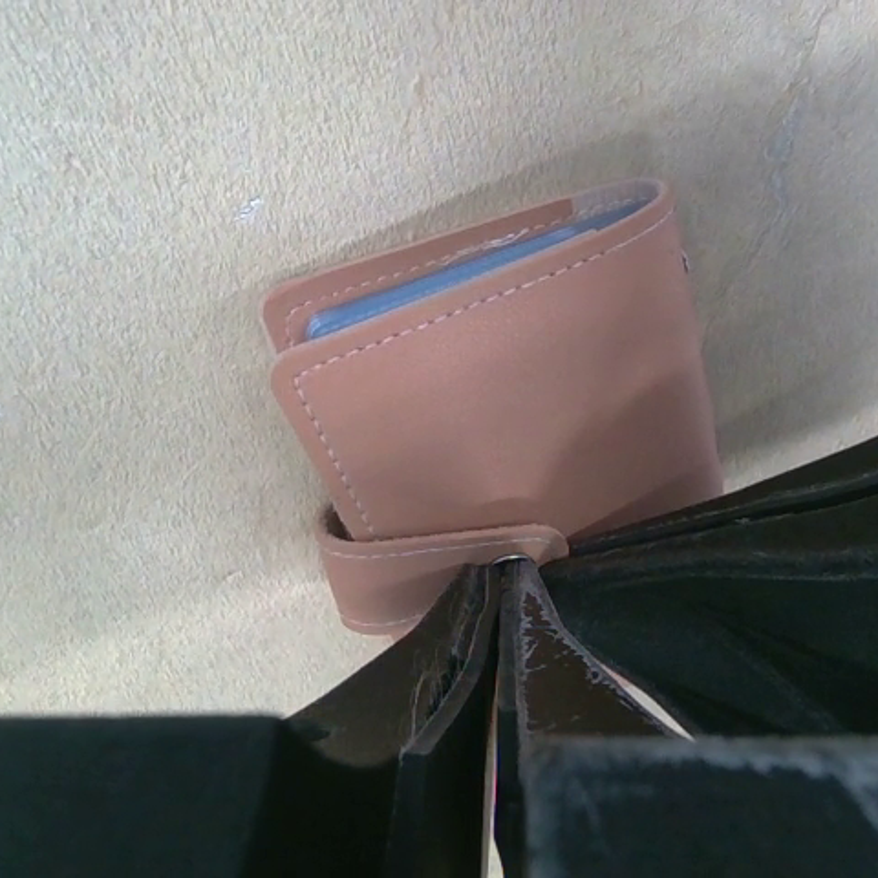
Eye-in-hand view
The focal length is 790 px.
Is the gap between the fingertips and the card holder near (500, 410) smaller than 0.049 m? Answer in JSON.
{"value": true}
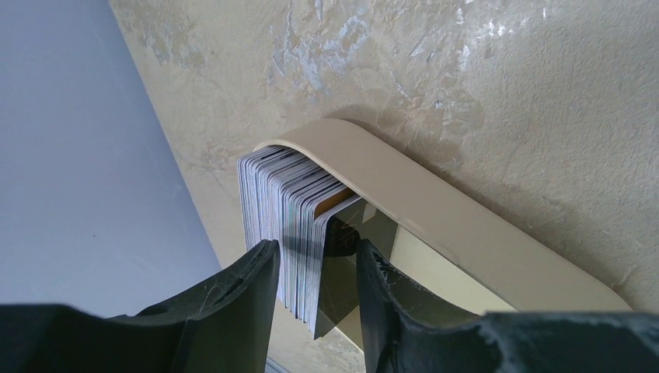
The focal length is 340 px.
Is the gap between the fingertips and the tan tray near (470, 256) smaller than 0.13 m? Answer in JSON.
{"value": true}
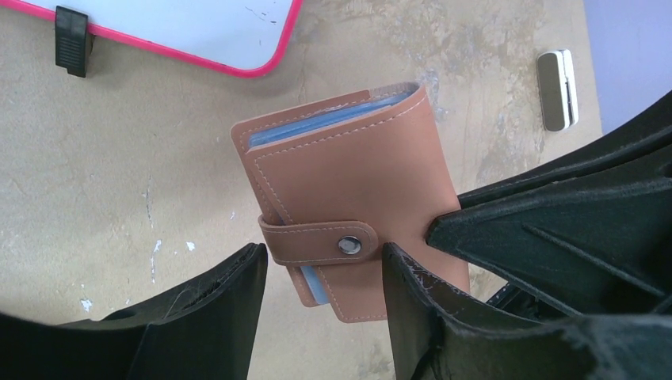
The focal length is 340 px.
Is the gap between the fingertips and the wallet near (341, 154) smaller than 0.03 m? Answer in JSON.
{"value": false}
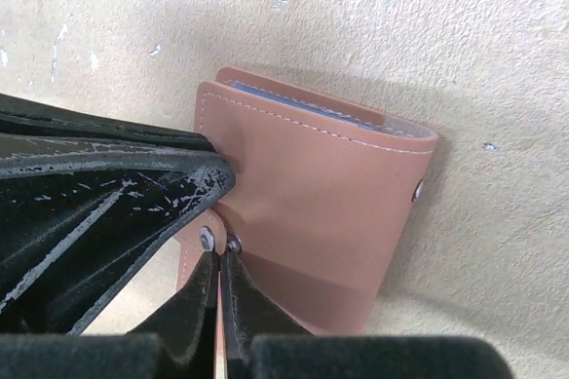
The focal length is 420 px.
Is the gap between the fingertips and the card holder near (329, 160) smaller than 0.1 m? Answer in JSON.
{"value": true}
